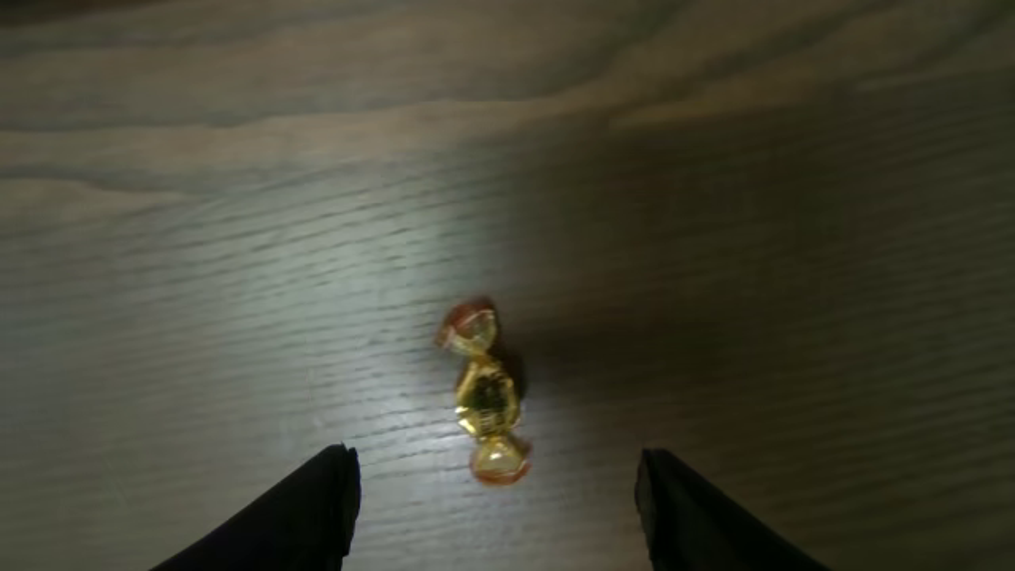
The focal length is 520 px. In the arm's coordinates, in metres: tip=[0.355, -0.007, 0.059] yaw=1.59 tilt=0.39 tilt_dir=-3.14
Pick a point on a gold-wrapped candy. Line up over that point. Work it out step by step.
Gold-wrapped candy: at (487, 403)
Going straight down, the gripper lands at: (507, 366)
Error right in the image ≈ -0.006 m
Error up in the image ≈ -0.011 m
Image right, in the arm's axes = (cos(yaw), sin(yaw)) = (cos(1.59), sin(1.59)) = (-0.019, 1.000)
Image up, in the arm's axes = (-sin(yaw), cos(yaw)) = (-1.000, -0.019)
Move = error right · image right + error up · image up = -0.006 · (-0.019, 1.000) + (-0.011) · (-1.000, -0.019) = (0.011, -0.006) m
New position = tip + move = (0.355, -0.007) + (0.011, -0.006) = (0.366, -0.013) m
Length of the move = √(0.011² + (-0.006)²) = 0.013 m
Lined up to begin with (within 0.02 m)? 0.013 < 0.02, so yes
